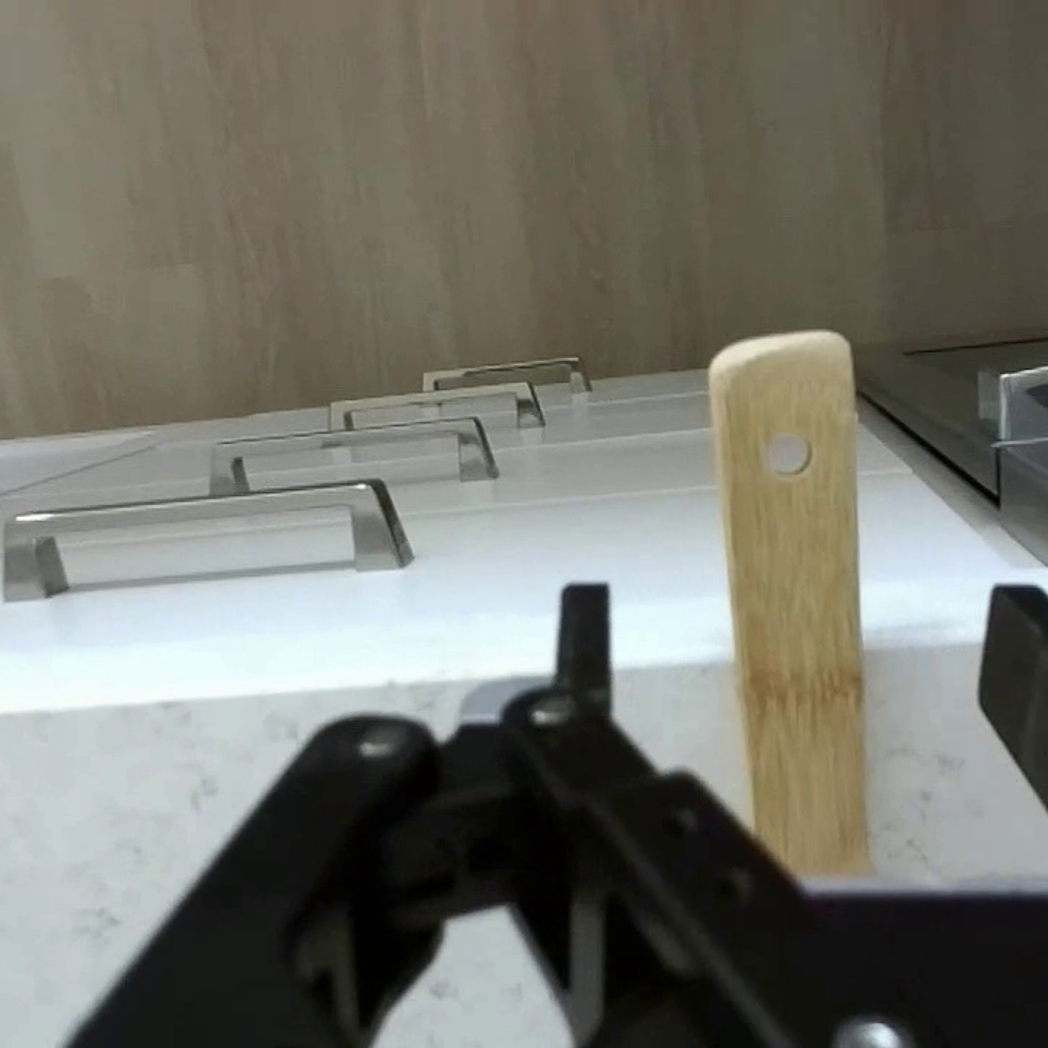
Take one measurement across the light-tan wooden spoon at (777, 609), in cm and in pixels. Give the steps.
Real size ≈ 2.4 cm
Edge pixels: (730, 613), (861, 602)
Size in the image = √((861 - 730)² + (613 - 602)²) = 131 px
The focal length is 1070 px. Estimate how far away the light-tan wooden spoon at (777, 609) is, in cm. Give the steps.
Depth = focal length · real size / size in the image = 1070 · 2.4 / 131 = 19.6 cm
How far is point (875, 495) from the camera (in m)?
0.41
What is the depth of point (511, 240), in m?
1.14
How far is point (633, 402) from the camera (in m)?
0.79
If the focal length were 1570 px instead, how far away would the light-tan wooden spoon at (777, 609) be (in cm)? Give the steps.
Depth = focal length · real size / size in the image = 1570 · 2.4 / 131 = 28.8 cm
